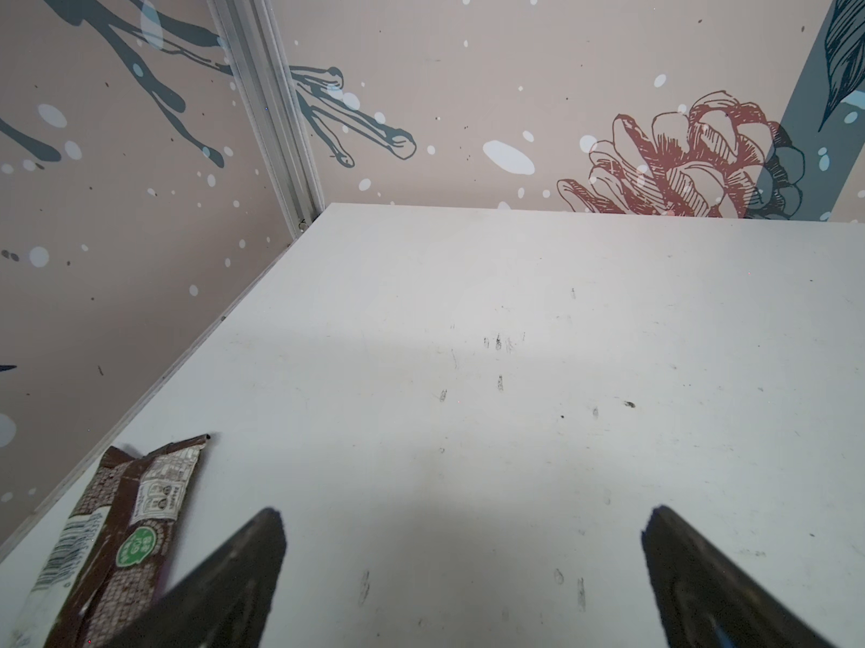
> from the fingertips, is the brown snack wrapper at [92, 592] under 14 centimeters away
no
